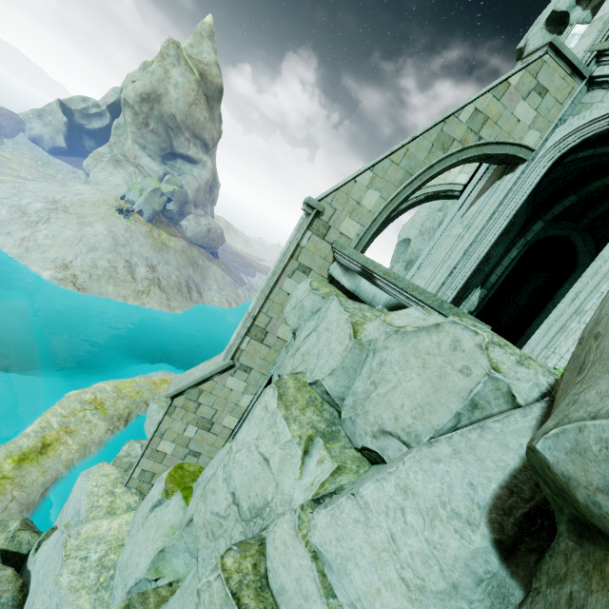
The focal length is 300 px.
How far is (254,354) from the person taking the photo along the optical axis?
857 centimetres

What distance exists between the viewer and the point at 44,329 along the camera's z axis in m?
24.3

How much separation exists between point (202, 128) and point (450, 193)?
43986 mm

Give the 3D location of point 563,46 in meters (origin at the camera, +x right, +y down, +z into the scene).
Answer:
(5.99, -5.97, 7.04)

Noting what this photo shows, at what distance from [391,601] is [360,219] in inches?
283

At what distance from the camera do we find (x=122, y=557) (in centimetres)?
688

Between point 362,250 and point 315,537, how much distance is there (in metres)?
6.70

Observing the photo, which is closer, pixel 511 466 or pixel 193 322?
pixel 511 466

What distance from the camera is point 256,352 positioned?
855 centimetres

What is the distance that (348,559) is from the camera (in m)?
2.16

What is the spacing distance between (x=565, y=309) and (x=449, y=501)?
6.31 metres

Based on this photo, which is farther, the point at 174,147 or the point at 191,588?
the point at 174,147

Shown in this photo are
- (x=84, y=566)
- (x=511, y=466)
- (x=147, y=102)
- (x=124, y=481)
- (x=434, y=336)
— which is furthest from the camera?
(x=147, y=102)

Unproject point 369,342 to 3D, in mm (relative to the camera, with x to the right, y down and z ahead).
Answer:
(859, 495, 4012)

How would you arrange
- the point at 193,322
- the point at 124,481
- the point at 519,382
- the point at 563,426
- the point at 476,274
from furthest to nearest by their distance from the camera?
the point at 193,322
the point at 476,274
the point at 124,481
the point at 519,382
the point at 563,426

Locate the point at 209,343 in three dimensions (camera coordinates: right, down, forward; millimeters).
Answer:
(-11242, 4576, 36156)

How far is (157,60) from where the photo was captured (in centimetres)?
4012

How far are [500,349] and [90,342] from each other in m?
30.9

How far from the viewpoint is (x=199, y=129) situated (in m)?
44.4

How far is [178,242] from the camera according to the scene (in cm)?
3919

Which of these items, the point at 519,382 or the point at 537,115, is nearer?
the point at 519,382

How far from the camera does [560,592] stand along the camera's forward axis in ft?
3.93

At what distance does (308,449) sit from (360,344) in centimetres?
144
